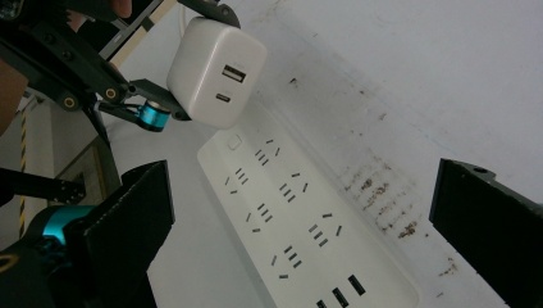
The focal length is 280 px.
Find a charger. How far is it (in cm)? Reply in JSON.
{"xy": [219, 60], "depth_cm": 12.6}
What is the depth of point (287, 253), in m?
0.210
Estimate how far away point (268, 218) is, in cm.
22.7
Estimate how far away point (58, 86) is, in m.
0.142
